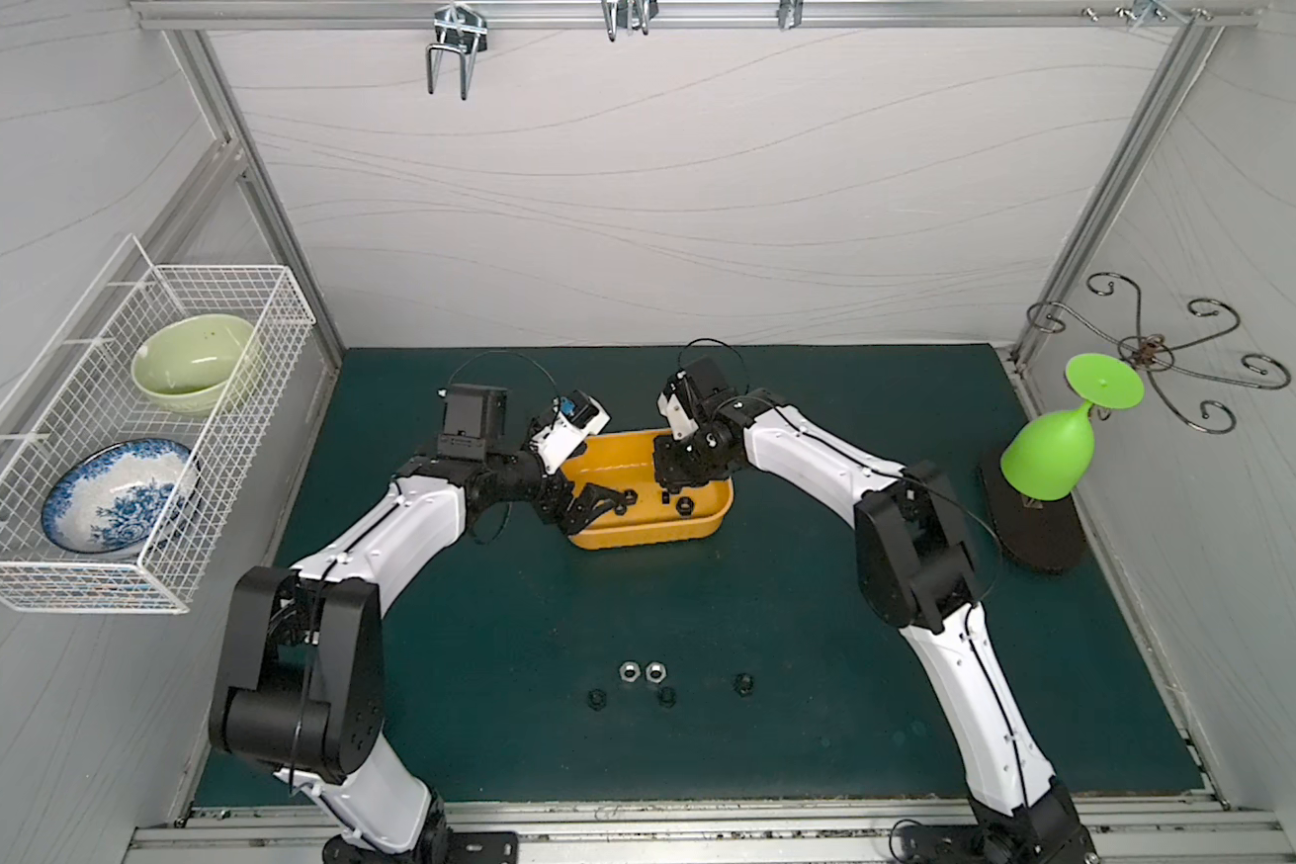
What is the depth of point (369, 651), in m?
0.48
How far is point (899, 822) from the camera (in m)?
0.74
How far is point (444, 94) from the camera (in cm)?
75.7
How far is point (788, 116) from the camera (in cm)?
93.2
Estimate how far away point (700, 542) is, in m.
1.00
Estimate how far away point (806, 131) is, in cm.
96.3
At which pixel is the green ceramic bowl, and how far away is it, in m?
(184, 365), 0.732 m
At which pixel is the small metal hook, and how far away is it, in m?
(789, 13), 0.791 m
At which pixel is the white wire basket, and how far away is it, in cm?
(117, 470), 64.9 cm
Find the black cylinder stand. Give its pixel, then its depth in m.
(1060, 534), 0.998 m
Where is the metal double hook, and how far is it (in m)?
(459, 28), 0.797 m
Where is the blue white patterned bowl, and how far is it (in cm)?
(119, 500), 65.5 cm
